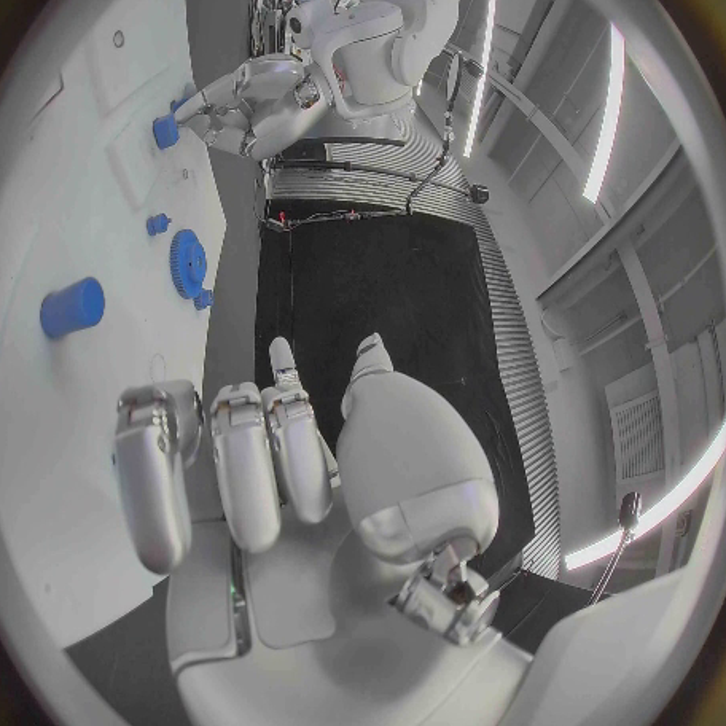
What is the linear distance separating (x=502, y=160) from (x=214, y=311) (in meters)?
3.447

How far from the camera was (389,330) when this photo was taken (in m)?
1.010

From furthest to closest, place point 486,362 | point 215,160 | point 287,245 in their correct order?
point 486,362, point 287,245, point 215,160

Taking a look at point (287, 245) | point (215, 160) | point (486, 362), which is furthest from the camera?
point (486, 362)

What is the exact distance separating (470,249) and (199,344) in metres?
1.539

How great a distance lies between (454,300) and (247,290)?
106.6 centimetres

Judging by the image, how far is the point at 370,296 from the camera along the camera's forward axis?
101.4 cm

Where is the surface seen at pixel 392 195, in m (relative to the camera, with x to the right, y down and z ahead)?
(0.187, -0.815, 1.150)

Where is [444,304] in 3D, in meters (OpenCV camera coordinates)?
(0.456, -0.256, 1.131)

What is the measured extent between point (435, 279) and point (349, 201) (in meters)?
0.583

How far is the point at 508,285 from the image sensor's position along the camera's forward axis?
1.504m

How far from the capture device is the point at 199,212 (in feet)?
0.668

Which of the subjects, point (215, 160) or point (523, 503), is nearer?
point (215, 160)

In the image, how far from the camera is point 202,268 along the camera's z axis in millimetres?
194

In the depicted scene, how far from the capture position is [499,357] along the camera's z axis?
1.263 meters

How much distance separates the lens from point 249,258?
51.7 centimetres

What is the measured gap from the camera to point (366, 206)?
3.455 feet

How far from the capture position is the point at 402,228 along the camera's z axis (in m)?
1.139

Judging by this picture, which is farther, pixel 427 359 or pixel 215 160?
pixel 427 359

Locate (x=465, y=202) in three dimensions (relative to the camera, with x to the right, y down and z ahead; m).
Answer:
(0.914, -1.116, 1.572)

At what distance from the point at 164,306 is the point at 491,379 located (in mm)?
1369

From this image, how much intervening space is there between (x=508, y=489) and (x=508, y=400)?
0.453m

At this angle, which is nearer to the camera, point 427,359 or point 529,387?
point 427,359
